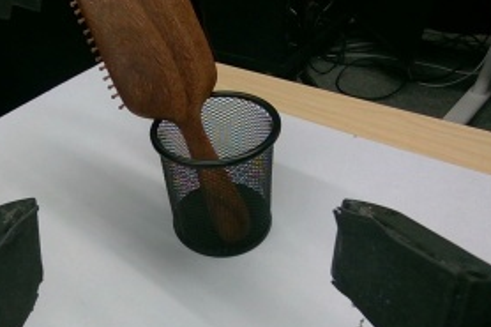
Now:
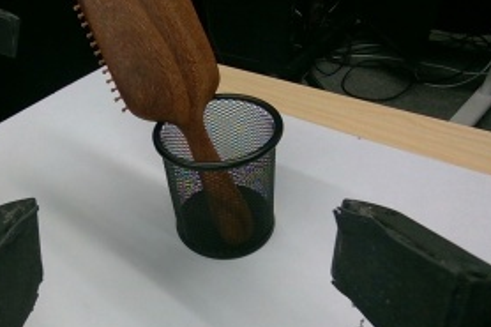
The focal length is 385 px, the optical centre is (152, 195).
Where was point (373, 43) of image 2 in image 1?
[367, 42]
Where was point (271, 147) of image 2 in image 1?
[268, 145]
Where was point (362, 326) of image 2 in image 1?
[362, 326]
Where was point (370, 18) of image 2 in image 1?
[364, 17]
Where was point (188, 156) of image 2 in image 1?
[185, 154]
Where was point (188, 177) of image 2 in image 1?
[185, 175]
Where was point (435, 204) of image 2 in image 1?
[430, 201]
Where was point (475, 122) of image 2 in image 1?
[468, 121]
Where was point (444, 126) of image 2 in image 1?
[438, 124]
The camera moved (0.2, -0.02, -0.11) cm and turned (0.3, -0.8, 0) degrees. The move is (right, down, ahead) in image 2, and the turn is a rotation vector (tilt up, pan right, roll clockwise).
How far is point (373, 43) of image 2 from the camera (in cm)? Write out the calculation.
Same point in image 1: (367, 42)
Lens distortion: small
Corrected for the turn = (367, 42) rotated by (-0.3, 0.8, 0) degrees = (374, 43)
Parallax in x = 374 − 373 = 1 px, too small to triangulate
Depth ≈ 175.1 cm
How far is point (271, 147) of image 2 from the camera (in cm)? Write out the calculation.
Same point in image 1: (268, 145)
Lens distortion: small
Corrected for the turn = (268, 145) rotated by (-0.3, 0.8, 0) degrees = (274, 147)
Parallax in x = 274 − 271 = 3 px, too small to triangulate
Depth ≈ 24.3 cm
